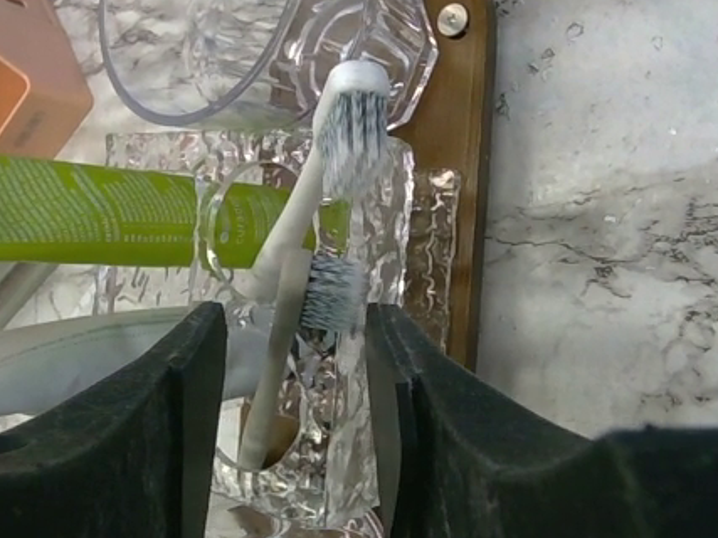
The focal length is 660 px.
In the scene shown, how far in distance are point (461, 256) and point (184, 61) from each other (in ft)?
0.377

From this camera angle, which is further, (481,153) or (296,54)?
(481,153)

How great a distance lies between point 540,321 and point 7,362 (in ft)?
0.566

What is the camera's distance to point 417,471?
7.4cm

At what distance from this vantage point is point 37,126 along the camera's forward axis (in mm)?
385

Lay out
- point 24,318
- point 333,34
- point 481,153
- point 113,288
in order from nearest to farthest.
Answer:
point 333,34 < point 113,288 < point 481,153 < point 24,318

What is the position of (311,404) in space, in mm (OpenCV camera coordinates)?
(-12, 34, 168)

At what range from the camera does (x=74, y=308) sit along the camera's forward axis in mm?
398

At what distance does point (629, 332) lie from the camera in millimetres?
225

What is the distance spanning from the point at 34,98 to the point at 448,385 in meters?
0.354

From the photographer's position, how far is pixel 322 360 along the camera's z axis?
0.167m

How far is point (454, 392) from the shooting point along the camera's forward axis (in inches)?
3.67

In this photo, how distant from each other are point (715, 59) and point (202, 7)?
0.170 m

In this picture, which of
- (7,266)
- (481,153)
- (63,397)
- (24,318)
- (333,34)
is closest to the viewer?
(63,397)

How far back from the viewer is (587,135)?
0.233 metres

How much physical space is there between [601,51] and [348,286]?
136 millimetres

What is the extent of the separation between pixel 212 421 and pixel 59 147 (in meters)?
0.346

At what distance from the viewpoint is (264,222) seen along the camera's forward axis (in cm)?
18.8

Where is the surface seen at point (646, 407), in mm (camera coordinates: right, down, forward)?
(93, 45, 222)

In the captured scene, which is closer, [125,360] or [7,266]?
[125,360]

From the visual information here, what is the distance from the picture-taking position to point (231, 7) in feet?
0.756

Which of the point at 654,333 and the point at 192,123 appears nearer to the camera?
the point at 192,123

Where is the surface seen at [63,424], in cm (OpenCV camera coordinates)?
(-3.6, 1.9, 8.0)
